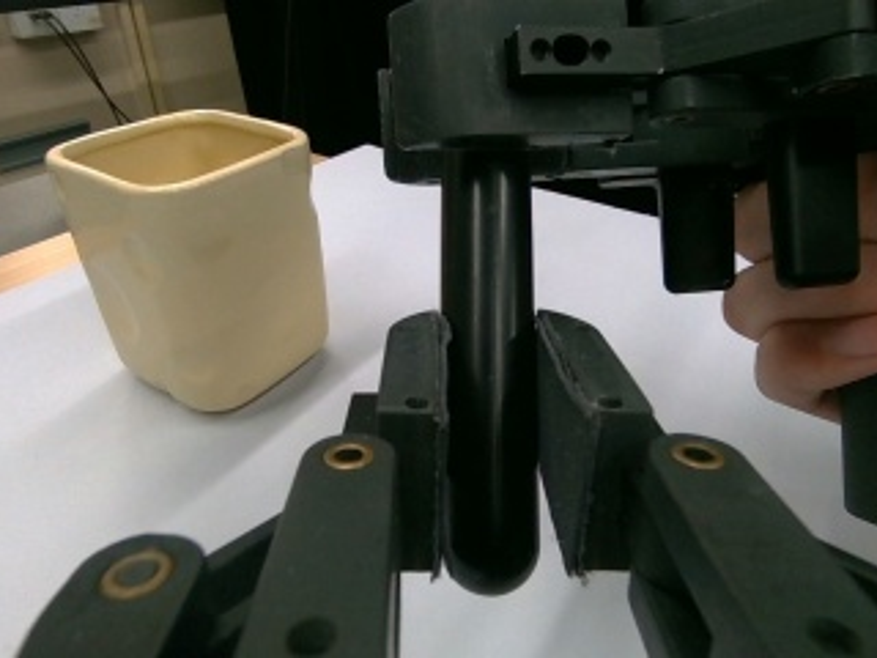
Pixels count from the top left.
1. Suppose someone pokes the cream square cup so it slides left in the picture; does it go away from the centre or toward the centre of the frame? Answer in JSON.
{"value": "away from the centre"}
2. If the cream square cup had to be moved to sit on the centre marker, should it go left or right? Answer in JSON.
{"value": "right"}
